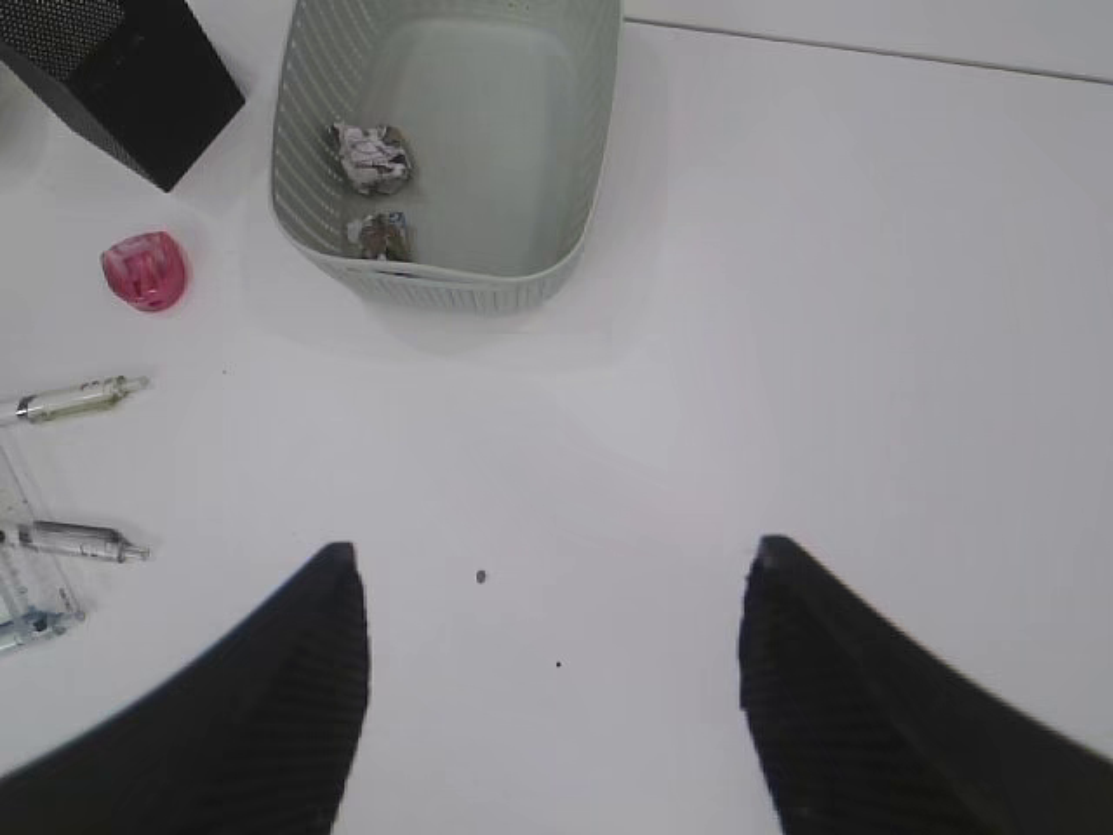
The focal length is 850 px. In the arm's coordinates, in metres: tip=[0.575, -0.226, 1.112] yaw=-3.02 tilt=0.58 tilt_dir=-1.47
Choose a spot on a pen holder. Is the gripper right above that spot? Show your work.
Pen holder: pixel (129, 70)
Spot straight below the gripper: (532, 528)
Error right in the picture ≈ -0.189 m
Error up in the picture ≈ 0.219 m
Picture right, in the arm's axes = (cos(yaw), sin(yaw)) = (cos(-3.02), sin(-3.02)) = (-0.993, -0.121)
Picture up, in the arm's axes = (-sin(yaw), cos(yaw)) = (0.121, -0.993)
Move = error right · picture right + error up · picture up = -0.189 · (-0.993, -0.121) + 0.219 · (0.121, -0.993) = (0.214, -0.195) m
Target = tip + move = (0.575, -0.226) + (0.214, -0.195) = (0.789, -0.421) m
Distance to move = √(0.214² + (-0.195)²) = 0.290 m
Lined up (within 0.02 m)? 0.290 ≥ 0.02, so no
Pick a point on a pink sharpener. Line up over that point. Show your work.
Pink sharpener: pixel (145, 265)
Spot straight below the gripper: (532, 528)
Error right in the picture ≈ -0.205 m
Error up in the picture ≈ 0.142 m
Picture right, in the arm's axes = (cos(yaw), sin(yaw)) = (cos(-3.02), sin(-3.02)) = (-0.993, -0.121)
Picture up, in the arm's axes = (-sin(yaw), cos(yaw)) = (0.121, -0.993)
Move = error right · picture right + error up · picture up = -0.205 · (-0.993, -0.121) + 0.142 · (0.121, -0.993) = (0.221, -0.116) m
Target = tip + move = (0.575, -0.226) + (0.221, -0.116) = (0.796, -0.342) m
Distance to move = √(0.221² + (-0.116)²) = 0.250 m
Lined up to begin with (within 0.02 m)? 0.250 ≥ 0.02, so no
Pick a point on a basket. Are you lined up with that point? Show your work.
Basket: pixel (496, 91)
Spot straight below the gripper: (532, 528)
Error right in the picture ≈ -0.018 m
Error up in the picture ≈ 0.253 m
Picture right, in the arm's axes = (cos(yaw), sin(yaw)) = (cos(-3.02), sin(-3.02)) = (-0.993, -0.121)
Picture up, in the arm's axes = (-sin(yaw), cos(yaw)) = (0.121, -0.993)
Move = error right · picture right + error up · picture up = -0.018 · (-0.993, -0.121) + 0.253 · (0.121, -0.993) = (0.048, -0.249) m
Target = tip + move = (0.575, -0.226) + (0.048, -0.249) = (0.623, -0.475) m
Distance to move = √(0.048² + (-0.249)²) = 0.254 m
Lined up (within 0.02 m)? 0.254 ≥ 0.02, so no
